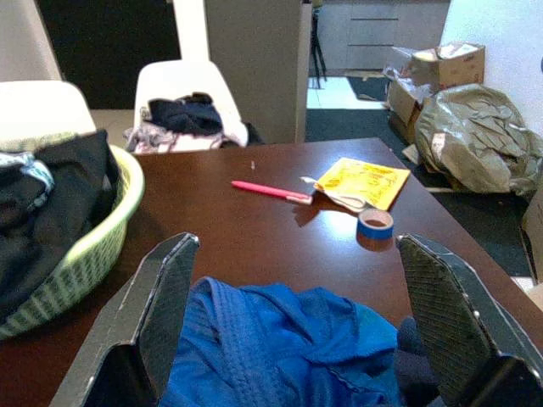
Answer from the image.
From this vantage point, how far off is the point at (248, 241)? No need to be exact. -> 42cm
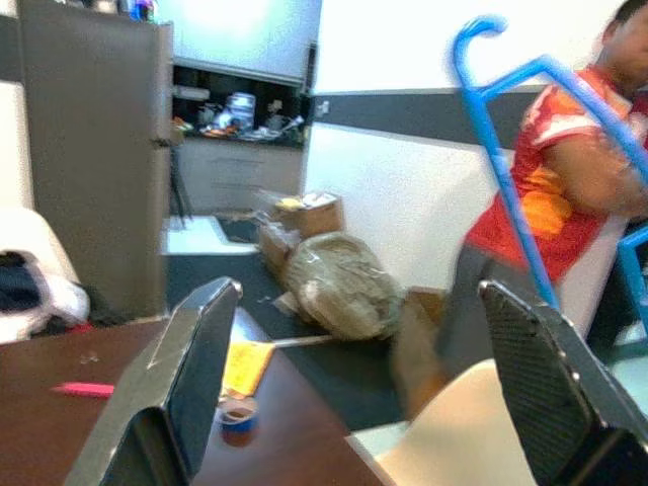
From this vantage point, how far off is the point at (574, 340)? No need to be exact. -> 8cm
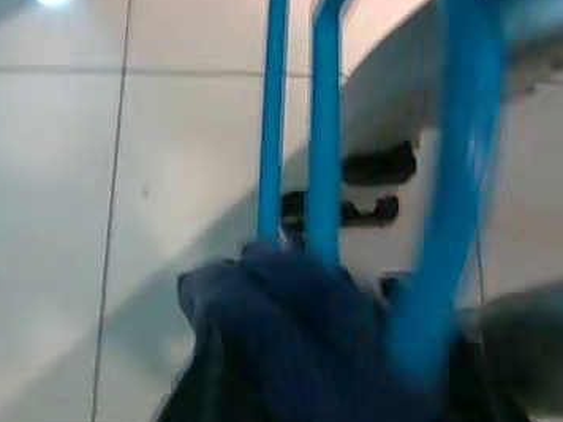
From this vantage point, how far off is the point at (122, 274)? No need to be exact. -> 83cm
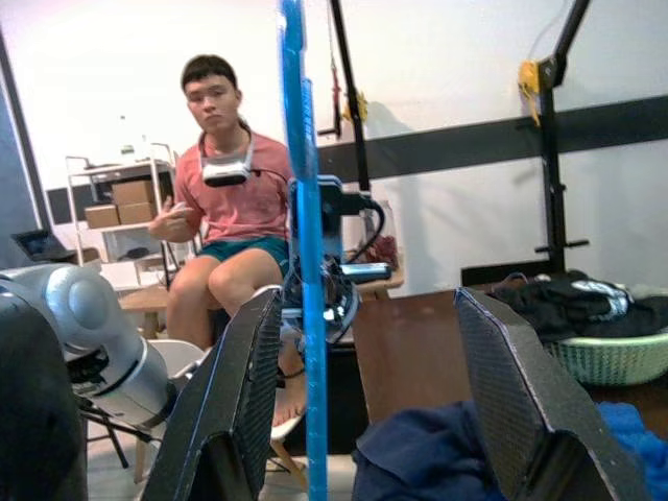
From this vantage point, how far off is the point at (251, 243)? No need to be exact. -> 129cm
